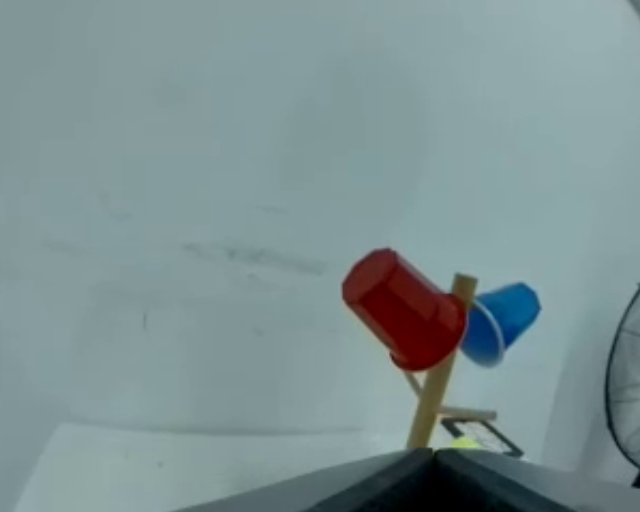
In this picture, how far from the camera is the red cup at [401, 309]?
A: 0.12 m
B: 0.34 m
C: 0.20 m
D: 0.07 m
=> C
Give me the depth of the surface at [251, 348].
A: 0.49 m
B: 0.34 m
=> A
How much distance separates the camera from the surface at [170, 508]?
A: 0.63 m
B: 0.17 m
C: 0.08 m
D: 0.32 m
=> D
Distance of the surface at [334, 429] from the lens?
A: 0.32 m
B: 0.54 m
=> B
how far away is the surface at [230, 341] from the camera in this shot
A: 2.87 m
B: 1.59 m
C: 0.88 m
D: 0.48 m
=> D
